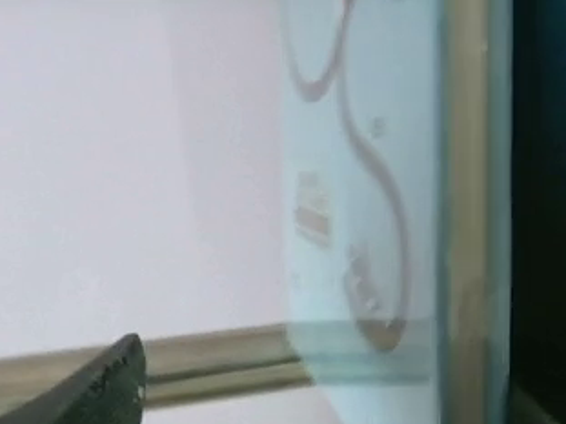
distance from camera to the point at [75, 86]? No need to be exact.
Approx. 589 millimeters.
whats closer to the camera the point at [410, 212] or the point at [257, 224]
The point at [410, 212].
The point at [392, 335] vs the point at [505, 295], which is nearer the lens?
The point at [505, 295].
